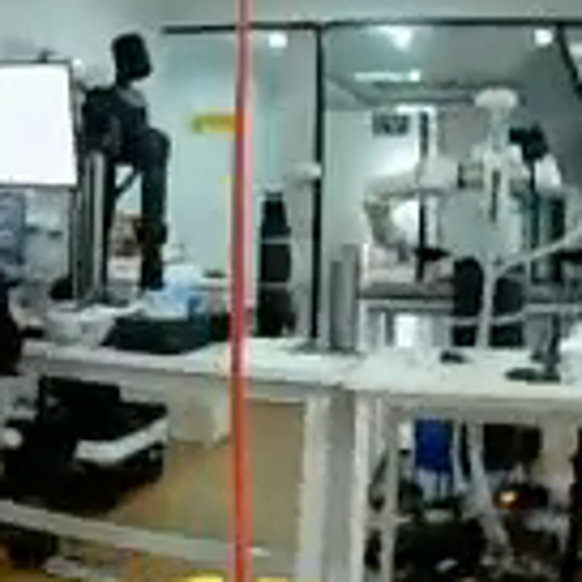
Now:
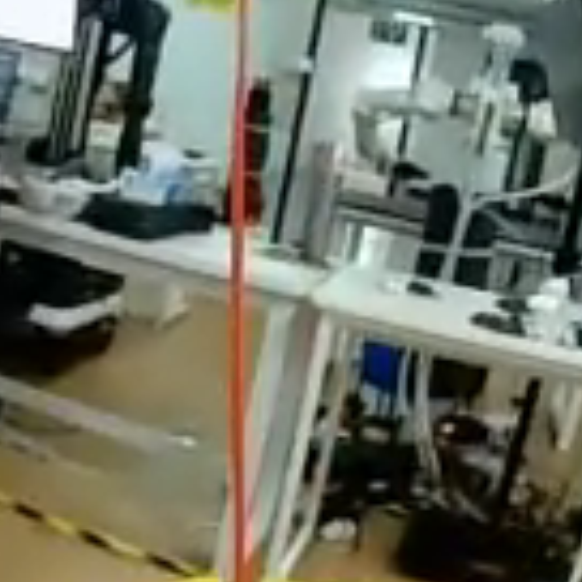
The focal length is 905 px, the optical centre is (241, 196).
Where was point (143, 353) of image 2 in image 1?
[196, 474]
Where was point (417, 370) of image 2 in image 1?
[468, 444]
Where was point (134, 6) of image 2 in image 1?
[133, 136]
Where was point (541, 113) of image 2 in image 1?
[546, 168]
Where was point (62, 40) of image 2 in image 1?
[66, 177]
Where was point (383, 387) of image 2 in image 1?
[438, 469]
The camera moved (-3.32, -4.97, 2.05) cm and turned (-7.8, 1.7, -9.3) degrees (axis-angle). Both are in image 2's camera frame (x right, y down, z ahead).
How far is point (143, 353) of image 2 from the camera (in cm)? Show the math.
In image 1: (196, 474)
Lens distortion: too large to triangulate
Depth by eye: about 357.9 cm
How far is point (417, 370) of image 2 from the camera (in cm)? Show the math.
In image 1: (468, 444)
Lens distortion: too large to triangulate
Depth by eye: about 288.5 cm
